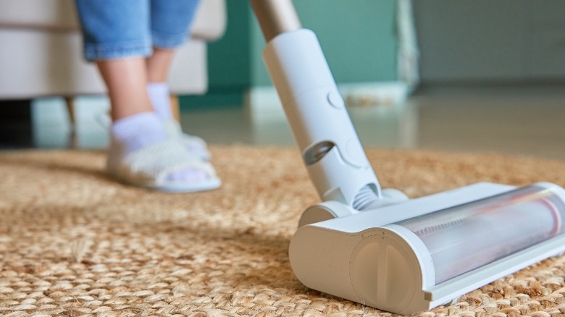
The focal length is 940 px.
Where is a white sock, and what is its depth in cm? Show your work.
Location: (146, 137)
Edge pixels: (120, 119), (203, 179)
Size in the image = sqrt((203 - 120)**2 + (179 - 119)**2) = 102 px
Real size ~ 20.4 cm
Depth = focal length * real size / size in the image = 940 * 20.4 / 102 = 188.0 cm
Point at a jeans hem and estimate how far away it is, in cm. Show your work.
Location: (116, 50)
Edge pixels: (84, 52), (151, 48)
Size in the image = sqrt((151 - 84)**2 + (52 - 48)**2) = 67 px
Real size ~ 12.9 cm
Depth = focal length * real size / size in the image = 940 * 12.9 / 67 = 181.0 cm
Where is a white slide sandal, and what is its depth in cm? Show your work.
Location: (161, 167)
Edge pixels: (107, 161), (219, 179)
Size in the image = sqrt((219 - 107)**2 + (179 - 161)**2) = 113 px
Real size ~ 22.0 cm
Depth = focal length * real size / size in the image = 940 * 22.0 / 113 = 183.0 cm
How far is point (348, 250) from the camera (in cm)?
115.3
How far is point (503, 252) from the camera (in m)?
1.195
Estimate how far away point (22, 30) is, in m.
2.337
